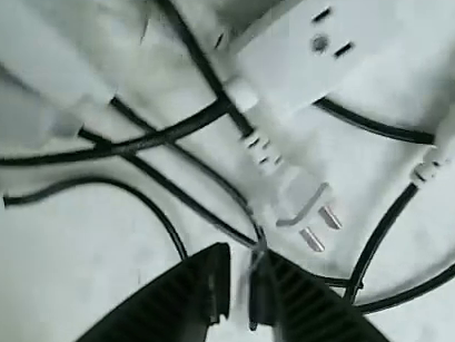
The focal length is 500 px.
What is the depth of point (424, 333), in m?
0.23
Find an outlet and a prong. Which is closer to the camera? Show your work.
Outlet: pixel (302, 49), depth ~ 16.5 cm
Prong: pixel (326, 213), depth ~ 20.3 cm
Compare the depths: 16.5 < 20.3
Closer: outlet
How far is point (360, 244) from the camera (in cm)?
21.0
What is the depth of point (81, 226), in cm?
20.8
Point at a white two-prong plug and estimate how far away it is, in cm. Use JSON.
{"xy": [296, 196], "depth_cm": 20.1}
